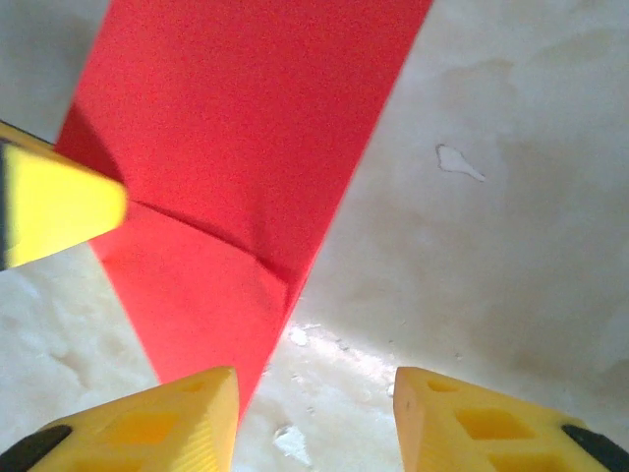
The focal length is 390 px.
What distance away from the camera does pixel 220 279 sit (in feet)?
0.456

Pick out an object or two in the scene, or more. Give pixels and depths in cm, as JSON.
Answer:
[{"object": "paper", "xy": [237, 147], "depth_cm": 13.2}]

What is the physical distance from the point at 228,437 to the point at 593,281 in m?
0.105

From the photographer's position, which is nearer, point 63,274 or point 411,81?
point 411,81

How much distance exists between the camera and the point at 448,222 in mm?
118

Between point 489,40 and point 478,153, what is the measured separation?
0.105ft

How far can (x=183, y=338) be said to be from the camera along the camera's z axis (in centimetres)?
14.7

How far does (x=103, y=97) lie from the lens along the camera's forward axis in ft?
0.455

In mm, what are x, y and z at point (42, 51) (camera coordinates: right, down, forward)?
(-117, -81, 164)

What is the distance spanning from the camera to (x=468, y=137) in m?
0.114

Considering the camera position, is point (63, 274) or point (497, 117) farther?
point (63, 274)

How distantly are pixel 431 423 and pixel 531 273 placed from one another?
2.62 inches

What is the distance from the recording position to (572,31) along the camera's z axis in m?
0.103

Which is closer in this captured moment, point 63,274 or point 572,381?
point 572,381

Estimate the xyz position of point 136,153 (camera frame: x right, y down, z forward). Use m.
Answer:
(-0.064, -0.031, 0.138)

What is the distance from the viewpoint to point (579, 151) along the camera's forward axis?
10.5cm

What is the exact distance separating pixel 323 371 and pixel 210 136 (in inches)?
3.60

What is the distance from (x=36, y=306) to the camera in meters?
0.181
